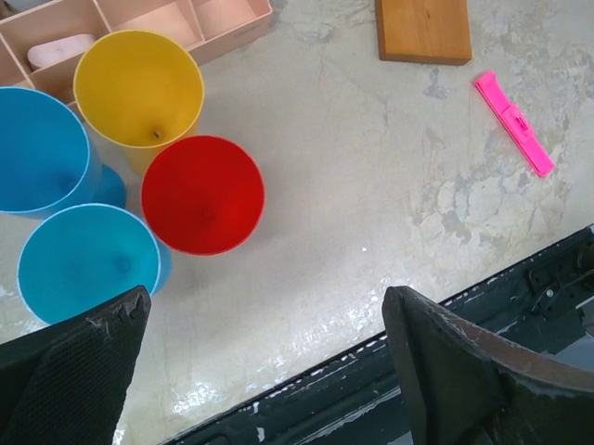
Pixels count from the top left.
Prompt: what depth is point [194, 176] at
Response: Point [194, 176] sits about 320 mm away.

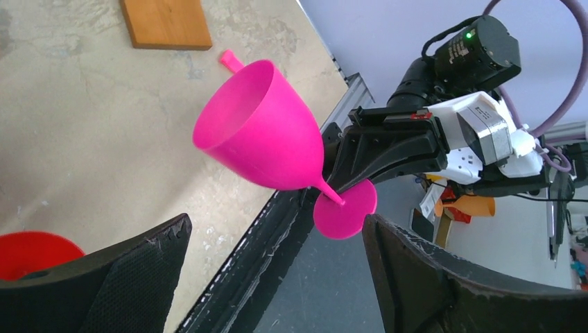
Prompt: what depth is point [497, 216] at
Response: Point [497, 216] sits about 2668 mm away.

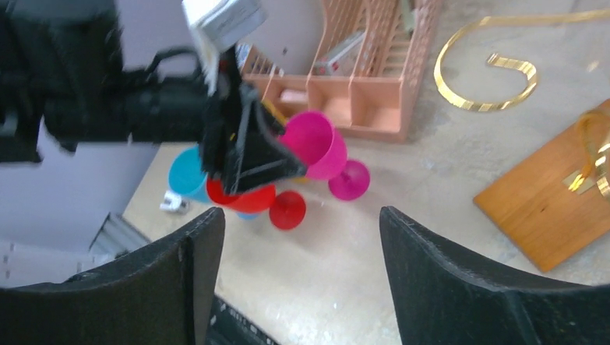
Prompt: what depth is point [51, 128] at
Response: Point [51, 128] sits about 233 mm away.

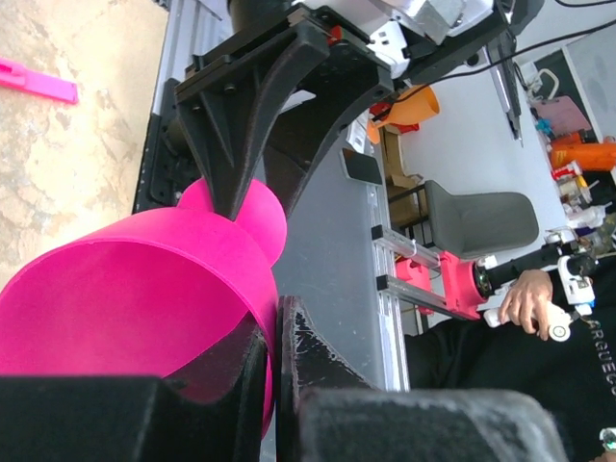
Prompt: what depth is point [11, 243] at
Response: Point [11, 243] sits about 383 mm away.

